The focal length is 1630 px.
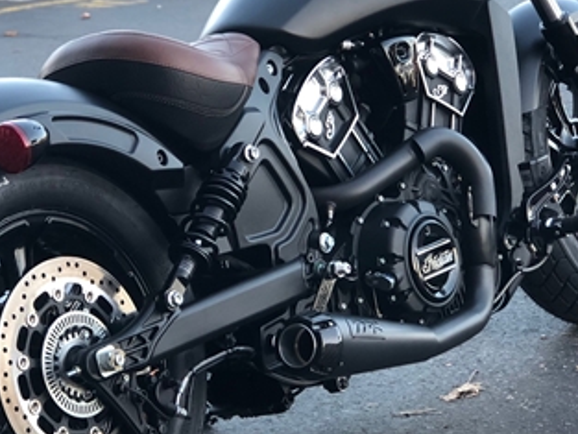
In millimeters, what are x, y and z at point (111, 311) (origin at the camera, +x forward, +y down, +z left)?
(3079, 179, 335)

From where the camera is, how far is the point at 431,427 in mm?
3952

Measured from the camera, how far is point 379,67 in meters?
3.70

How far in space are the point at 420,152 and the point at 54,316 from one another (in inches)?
40.0

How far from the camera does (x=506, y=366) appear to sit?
438 cm

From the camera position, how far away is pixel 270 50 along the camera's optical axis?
347 cm

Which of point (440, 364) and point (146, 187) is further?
point (440, 364)

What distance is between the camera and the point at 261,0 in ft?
11.5

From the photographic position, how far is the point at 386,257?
3.47m

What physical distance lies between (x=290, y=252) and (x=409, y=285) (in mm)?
298

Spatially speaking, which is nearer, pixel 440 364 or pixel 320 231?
pixel 320 231

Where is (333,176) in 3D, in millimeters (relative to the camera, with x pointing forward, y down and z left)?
(3548, -88, -96)

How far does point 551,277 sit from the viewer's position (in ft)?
14.5

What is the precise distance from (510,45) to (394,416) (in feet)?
3.14

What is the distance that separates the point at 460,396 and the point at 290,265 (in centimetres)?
101

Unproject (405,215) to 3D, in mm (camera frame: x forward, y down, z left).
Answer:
(3528, -4, -249)

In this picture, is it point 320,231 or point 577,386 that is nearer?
point 320,231

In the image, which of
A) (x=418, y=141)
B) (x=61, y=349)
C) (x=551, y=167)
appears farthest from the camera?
(x=551, y=167)

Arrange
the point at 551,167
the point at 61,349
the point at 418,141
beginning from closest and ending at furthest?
the point at 61,349
the point at 418,141
the point at 551,167

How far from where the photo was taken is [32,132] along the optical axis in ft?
9.43

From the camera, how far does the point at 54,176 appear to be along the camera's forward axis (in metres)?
3.01

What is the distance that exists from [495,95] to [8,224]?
1.48 meters

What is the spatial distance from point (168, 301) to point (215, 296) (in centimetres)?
12
